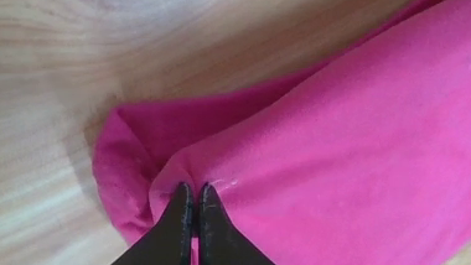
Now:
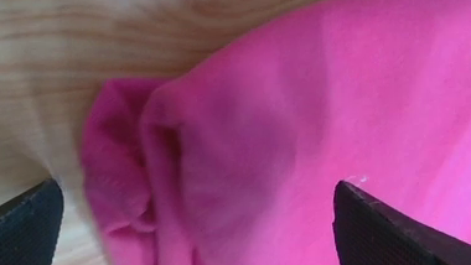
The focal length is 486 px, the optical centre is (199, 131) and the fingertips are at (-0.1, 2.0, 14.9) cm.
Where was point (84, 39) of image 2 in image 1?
[3, 45]
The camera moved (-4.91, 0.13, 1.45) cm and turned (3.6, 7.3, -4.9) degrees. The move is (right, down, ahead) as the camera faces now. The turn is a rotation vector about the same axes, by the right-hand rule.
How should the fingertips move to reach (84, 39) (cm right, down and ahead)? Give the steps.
Same point in image 1: (3, 45)
Lens distortion: small
Without the rotation = (3, 45) rotated by (-3.6, -7.3, 4.9) degrees = (-63, 52)
Disparity in x = -63 − 84 = -147 px
Pixels from centre = -63 − 199 = -262 px
Depth = (focal length × move right − pixels from centre × move ahead) ÷ disparity = (486 × (-4.91) − (-262) × 1.45) ÷ (-147) = (-2386.26 − (-379.9)) ÷ (-147) = -2006.36 ÷ (-147) = 13.6 cm
Right of the camera = (x − centre x) × depth ÷ focal length = (84 − 199) × 13.6 ÷ 486 = -3.2 cm
Down from the camera = (y − centre y) × depth ÷ focal length = (39 − 131) × 13.6 ÷ 486 = -2.6 cm
From the fingertips = (right, down, depth) − fingertips = (-3.2, -2.6, 13.6) − (-0.1, 2.0, 14.9) = (-3.1, -4.6, -1.3) cm
Would closing now pinch that exact spot? no
